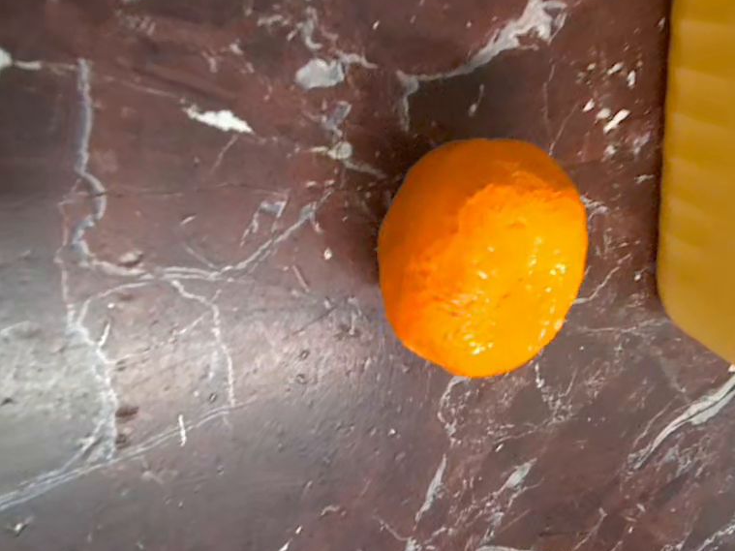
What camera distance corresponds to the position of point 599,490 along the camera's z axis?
12.13 inches

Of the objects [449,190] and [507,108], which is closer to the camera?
[449,190]

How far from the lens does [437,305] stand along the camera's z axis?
16.0 centimetres

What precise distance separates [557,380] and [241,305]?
5.59 inches

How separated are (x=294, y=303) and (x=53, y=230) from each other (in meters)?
0.064

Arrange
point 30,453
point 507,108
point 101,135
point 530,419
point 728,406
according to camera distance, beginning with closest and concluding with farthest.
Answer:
point 101,135
point 30,453
point 507,108
point 530,419
point 728,406

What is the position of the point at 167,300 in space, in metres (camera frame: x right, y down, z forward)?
(-0.049, 0.005, 0.169)

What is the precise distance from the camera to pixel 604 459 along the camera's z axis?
0.990 feet

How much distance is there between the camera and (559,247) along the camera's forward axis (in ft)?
0.542

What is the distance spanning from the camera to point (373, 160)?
0.182 meters

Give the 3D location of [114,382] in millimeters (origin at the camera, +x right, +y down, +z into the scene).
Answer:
(-62, 24, 170)

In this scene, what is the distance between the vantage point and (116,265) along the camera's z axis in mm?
159

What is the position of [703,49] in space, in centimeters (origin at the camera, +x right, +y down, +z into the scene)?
(11.3, -7.1, 20.5)

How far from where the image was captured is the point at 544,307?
6.76 inches

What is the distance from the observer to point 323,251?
18.6 cm

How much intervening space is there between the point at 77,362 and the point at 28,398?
1.2 cm

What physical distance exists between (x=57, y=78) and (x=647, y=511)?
33.0 centimetres

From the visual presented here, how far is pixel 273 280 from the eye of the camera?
0.181 meters

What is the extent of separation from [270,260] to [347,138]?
3.7 cm

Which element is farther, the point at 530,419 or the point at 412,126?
the point at 530,419

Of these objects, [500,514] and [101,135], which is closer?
[101,135]

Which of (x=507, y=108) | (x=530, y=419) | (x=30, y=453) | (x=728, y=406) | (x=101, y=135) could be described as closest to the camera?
(x=101, y=135)

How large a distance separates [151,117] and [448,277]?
7.7 cm
